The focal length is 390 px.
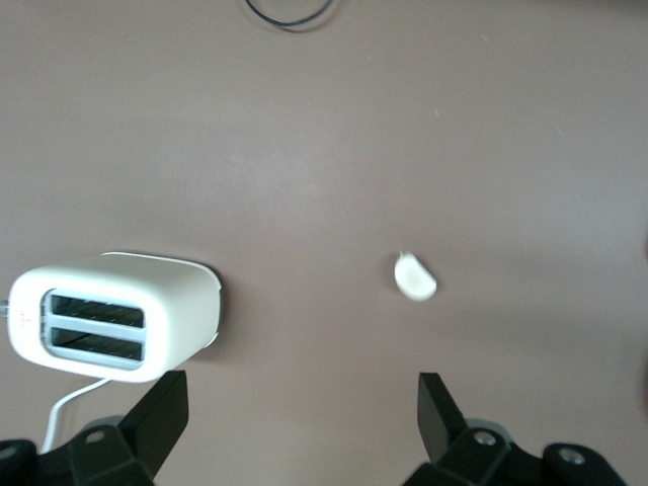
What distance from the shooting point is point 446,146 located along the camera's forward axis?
54.5cm

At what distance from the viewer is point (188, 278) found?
21.55 inches

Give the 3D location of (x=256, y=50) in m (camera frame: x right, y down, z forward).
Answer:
(-0.104, -0.290, 0.573)

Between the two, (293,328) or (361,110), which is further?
(293,328)

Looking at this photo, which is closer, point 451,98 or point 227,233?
point 451,98

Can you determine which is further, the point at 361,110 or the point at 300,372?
the point at 300,372

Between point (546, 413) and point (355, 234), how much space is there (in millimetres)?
375

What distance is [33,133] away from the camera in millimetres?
642

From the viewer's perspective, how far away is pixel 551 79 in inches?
20.35

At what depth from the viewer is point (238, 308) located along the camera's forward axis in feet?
2.02

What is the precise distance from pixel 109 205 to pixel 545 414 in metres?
0.74

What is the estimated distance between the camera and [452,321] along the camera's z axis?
567mm

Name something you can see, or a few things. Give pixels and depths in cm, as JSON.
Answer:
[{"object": "white toaster", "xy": [110, 314], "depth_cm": 49.8}]

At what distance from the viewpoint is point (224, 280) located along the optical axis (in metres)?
0.61

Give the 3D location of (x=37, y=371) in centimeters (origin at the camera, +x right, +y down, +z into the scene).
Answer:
(-50.8, 21.8, 68.4)

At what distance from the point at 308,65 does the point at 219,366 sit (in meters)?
0.48

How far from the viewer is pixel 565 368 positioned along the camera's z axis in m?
0.55

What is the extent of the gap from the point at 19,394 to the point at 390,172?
74.9cm
